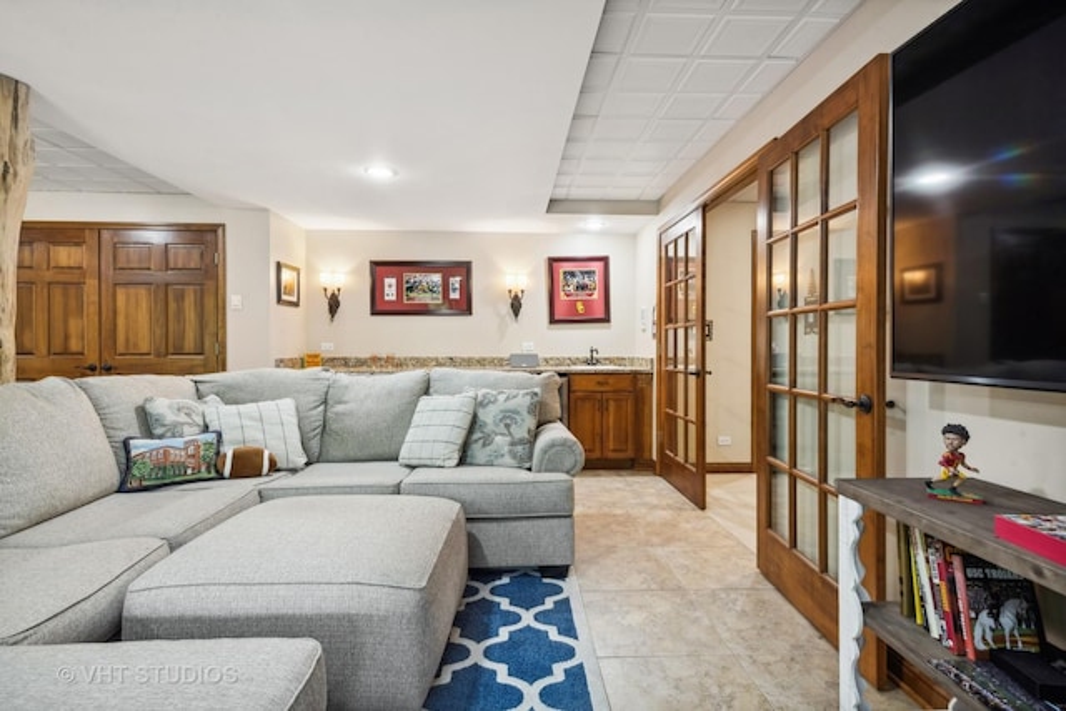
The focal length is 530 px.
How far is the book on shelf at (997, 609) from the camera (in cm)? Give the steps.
Edge pixels: (980, 559), (980, 652)
True span ≈ 20.2 cm
Apparent span = 652 − 559 = 93 px
Depth = focal length × true span ÷ apparent span = 530 × 20.2 ÷ 93 = 115.1 cm
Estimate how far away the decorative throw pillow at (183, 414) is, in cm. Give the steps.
Edge pixels: (142, 406), (224, 404)
True span ≈ 36.9 cm
Apparent span = √((224 − 142)² + (406 − 404)²) = 82 px
Depth = focal length × true span ÷ apparent span = 530 × 36.9 ÷ 82 = 238.5 cm
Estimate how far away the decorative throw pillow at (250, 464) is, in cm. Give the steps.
Edge pixels: (216, 464), (277, 461)
True span ≈ 28.1 cm
Apparent span = √((277 − 216)² + (464 − 461)²) = 61 px
Depth = focal length × true span ÷ apparent span = 530 × 28.1 ÷ 61 = 244.1 cm
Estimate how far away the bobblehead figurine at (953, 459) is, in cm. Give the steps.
Edge pixels: (961, 424), (942, 494)
True span ≈ 17.3 cm
Apparent span = √((961 − 942)² + (494 − 424)²) = 73 px
Depth = focal length × true span ÷ apparent span = 530 × 17.3 ÷ 73 = 125.6 cm
